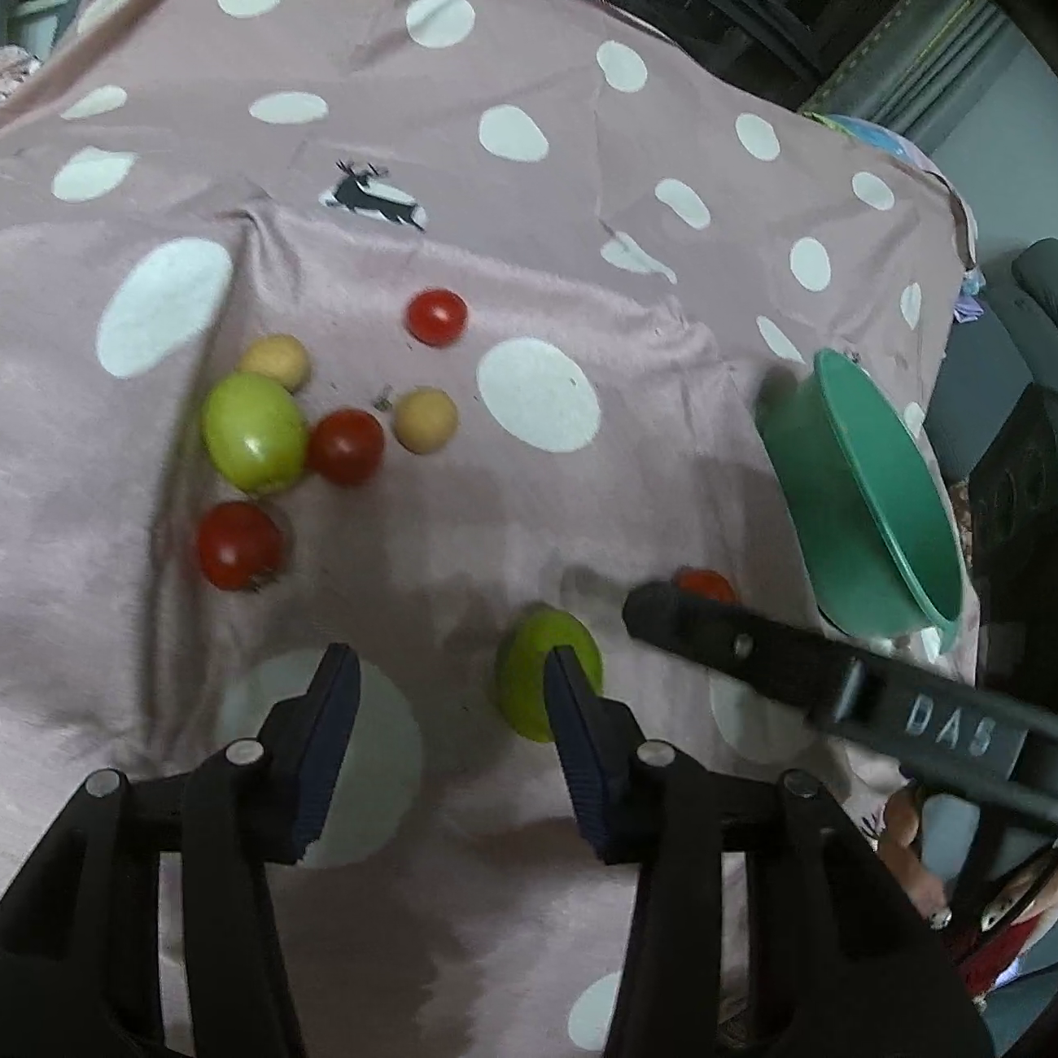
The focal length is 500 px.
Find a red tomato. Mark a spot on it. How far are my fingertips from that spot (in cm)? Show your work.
Where the fingertips would meet: pixel (459, 663), depth ~ 13.1 cm
Red tomato: pixel (344, 447), depth ~ 16.5 cm
Forward = object depth - fingertip depth = 16.5 - 13.1 = 3.4 cm
Right of the fingertips ~ -3.9 cm
Down from the fingertips ~ -6.4 cm
Straight-line distance = sqrt(forward**2 + right**2 + down**2) = sqrt(3.4**2 + (-3.9)**2 + (-6.4)**2) = 8.2 cm
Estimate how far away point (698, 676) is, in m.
0.196
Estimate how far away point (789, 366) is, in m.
0.352
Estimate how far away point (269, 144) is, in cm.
26.0
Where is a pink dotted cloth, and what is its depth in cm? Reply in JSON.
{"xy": [51, 504], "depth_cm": 13.1}
